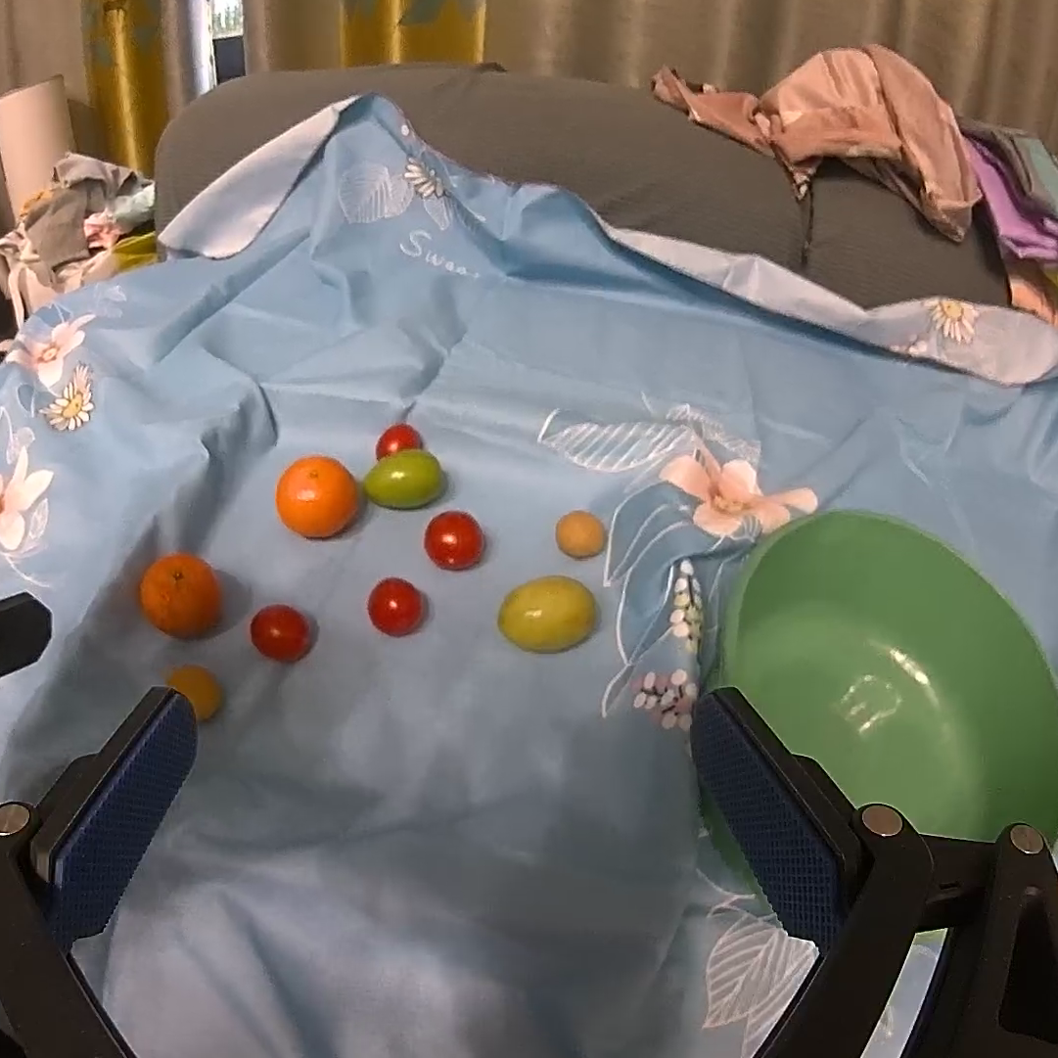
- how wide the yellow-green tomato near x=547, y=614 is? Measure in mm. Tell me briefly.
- Looks like 46 mm.
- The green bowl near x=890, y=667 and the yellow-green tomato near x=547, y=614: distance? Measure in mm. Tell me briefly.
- ~200 mm
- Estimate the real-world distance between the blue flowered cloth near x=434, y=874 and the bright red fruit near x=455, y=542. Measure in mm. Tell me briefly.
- 167 mm or so.
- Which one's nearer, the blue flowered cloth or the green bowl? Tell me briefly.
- The blue flowered cloth, I think.
